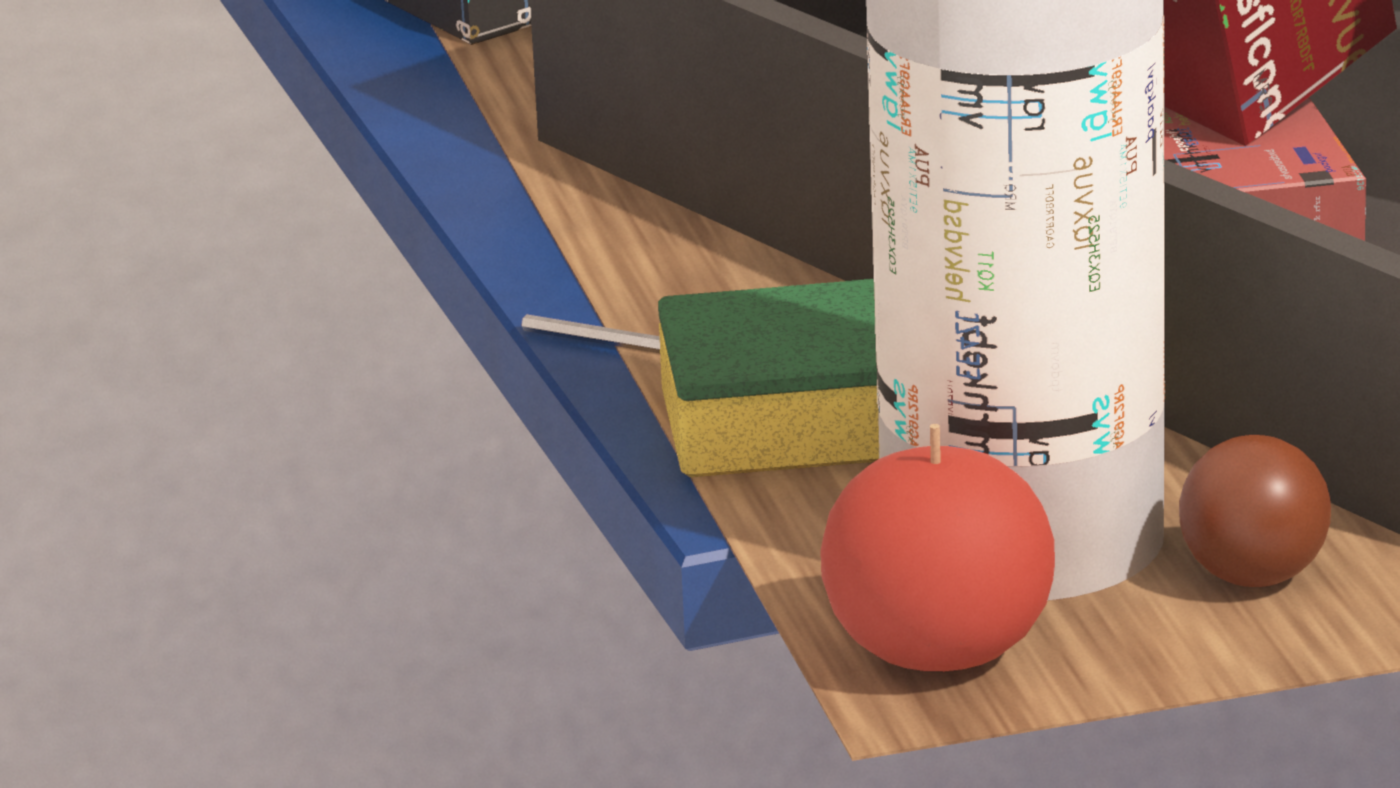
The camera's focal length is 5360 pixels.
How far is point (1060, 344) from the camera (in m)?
1.379
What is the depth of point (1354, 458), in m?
1.441
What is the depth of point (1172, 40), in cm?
159.6
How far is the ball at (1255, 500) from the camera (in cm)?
138.4
